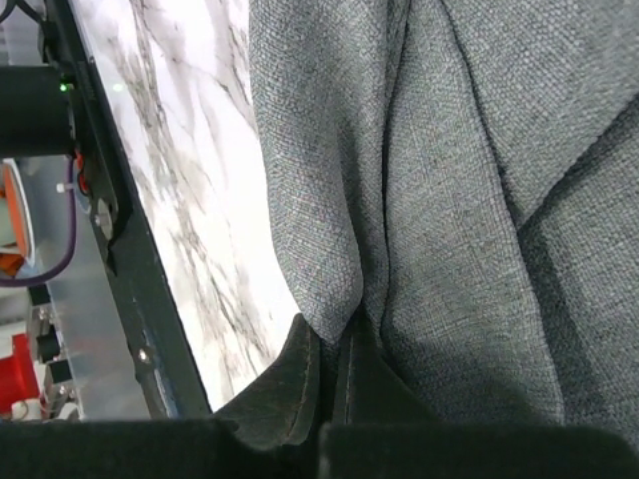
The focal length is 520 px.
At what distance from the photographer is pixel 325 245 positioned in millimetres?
117

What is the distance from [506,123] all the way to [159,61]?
0.21 meters

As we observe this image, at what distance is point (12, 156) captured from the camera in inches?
14.84

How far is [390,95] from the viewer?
0.390 feet

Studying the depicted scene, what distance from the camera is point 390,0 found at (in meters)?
0.11

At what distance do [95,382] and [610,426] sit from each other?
1.995 feet

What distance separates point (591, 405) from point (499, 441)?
7.6 centimetres

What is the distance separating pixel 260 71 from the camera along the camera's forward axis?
0.11m

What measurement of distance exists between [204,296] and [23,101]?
20.5cm

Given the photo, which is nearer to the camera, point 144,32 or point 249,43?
point 249,43

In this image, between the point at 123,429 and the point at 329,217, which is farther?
the point at 329,217

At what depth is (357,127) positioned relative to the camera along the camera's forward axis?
0.394ft

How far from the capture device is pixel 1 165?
26.87 inches

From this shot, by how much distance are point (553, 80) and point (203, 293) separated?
0.21 metres

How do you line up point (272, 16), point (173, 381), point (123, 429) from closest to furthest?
point (123, 429), point (272, 16), point (173, 381)

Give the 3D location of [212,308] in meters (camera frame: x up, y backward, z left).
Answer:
(-0.034, -0.263, 0.053)

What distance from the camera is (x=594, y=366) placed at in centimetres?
9.2

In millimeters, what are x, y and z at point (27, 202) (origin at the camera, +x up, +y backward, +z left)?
(46, -694, 371)

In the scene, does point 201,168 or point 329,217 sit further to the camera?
point 201,168

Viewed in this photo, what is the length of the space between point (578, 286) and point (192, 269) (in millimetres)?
216

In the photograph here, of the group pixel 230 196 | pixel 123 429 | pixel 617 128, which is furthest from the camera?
pixel 230 196

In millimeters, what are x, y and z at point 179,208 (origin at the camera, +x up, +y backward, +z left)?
(16, -277, 72)

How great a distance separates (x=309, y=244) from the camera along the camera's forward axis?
0.386ft
